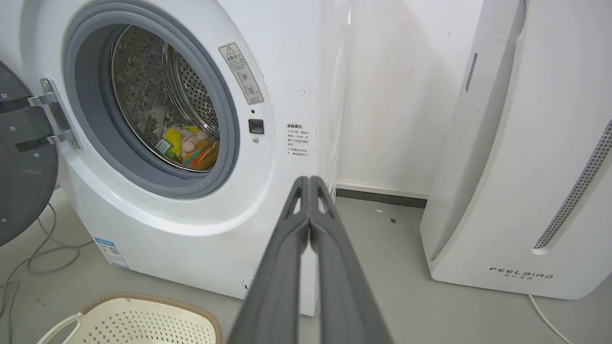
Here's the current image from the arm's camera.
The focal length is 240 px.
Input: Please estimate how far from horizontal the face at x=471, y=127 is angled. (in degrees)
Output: about 88°
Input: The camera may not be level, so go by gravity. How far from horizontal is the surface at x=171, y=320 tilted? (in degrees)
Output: about 83°
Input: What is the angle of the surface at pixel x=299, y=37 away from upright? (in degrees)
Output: about 1°
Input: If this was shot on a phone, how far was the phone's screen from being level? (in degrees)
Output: about 59°
